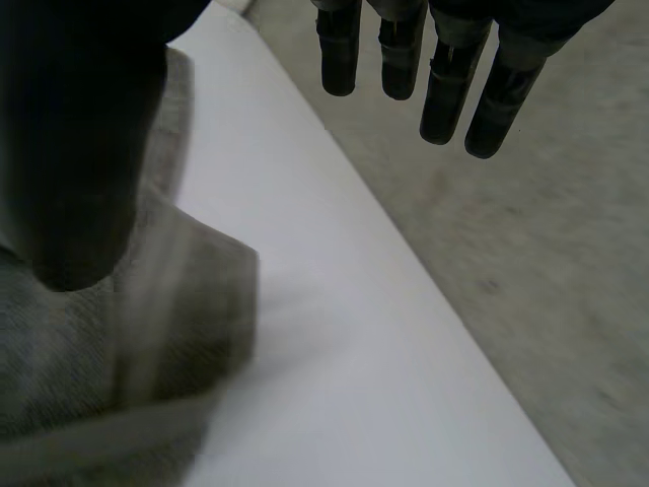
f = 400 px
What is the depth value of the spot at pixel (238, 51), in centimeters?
About 72.3 cm

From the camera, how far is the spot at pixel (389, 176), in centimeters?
About 71.6 cm

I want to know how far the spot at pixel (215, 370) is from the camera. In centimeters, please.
About 29.2 cm

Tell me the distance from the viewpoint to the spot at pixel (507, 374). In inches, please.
About 24.2 in

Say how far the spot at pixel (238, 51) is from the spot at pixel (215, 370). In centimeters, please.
About 61.9 cm

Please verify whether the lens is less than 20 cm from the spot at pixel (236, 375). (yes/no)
No

